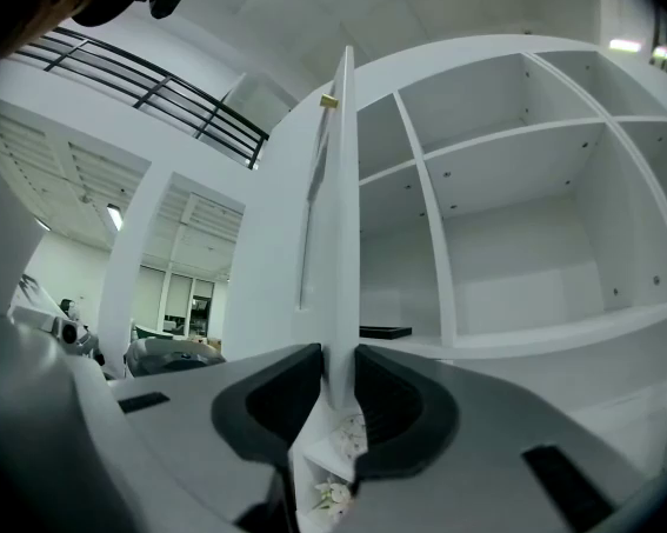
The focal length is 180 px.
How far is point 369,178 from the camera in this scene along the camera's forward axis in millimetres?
339

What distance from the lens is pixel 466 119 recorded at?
37.3 centimetres

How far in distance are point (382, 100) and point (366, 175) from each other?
0.960 feet

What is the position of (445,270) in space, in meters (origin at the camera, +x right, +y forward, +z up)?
(0.141, 0.202, -0.005)

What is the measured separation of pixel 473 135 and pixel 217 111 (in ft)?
9.008

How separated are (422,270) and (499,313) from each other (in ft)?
0.707

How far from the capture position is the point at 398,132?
483 mm

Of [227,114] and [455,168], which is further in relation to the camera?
[227,114]

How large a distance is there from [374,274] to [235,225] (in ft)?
7.985

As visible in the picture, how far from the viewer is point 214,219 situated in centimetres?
214.4

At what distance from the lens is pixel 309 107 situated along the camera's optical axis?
141.4 centimetres

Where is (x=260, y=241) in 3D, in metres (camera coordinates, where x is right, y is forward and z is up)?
(-0.508, 1.185, 0.169)

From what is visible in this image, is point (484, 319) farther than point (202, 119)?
No

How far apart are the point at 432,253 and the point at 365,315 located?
26.3 cm

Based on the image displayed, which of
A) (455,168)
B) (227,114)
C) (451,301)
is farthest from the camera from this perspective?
(227,114)

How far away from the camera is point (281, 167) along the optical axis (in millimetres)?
1314

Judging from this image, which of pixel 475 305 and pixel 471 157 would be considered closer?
pixel 471 157

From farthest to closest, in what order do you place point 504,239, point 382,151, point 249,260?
1. point 249,260
2. point 382,151
3. point 504,239

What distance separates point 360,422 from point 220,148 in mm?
2682

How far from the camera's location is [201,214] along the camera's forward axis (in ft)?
6.568

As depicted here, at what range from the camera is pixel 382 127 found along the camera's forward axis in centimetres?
47.8

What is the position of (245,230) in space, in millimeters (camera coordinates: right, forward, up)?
(-804, 1513, 326)

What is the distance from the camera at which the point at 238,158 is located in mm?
1906
